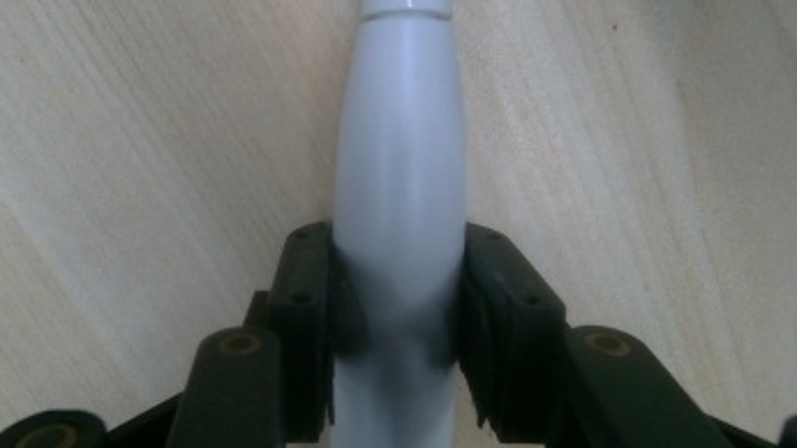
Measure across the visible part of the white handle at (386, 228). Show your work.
Actual span ~ 2.1 cm
Opposite edges: (333, 228), (463, 229)
Span in the image = sqrt((463 - 333)**2 + (229 - 228)**2) = 130 px
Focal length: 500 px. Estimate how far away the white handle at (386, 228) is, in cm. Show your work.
Depth = focal length * actual span / span in the image = 500 * 2.1 / 130 = 8.1 cm
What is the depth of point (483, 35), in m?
0.100
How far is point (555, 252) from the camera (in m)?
0.111
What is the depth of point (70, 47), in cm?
10.2
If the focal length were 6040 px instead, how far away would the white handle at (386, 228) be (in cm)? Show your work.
Depth = focal length * actual span / span in the image = 6040 * 2.1 / 130 = 97.6 cm
